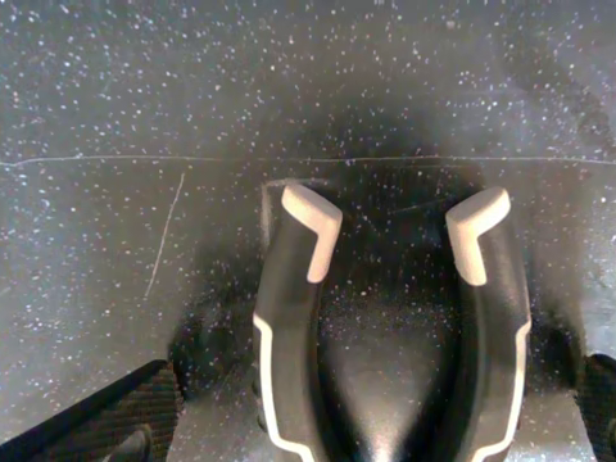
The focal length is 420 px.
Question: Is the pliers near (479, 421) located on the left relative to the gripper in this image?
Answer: Nope.

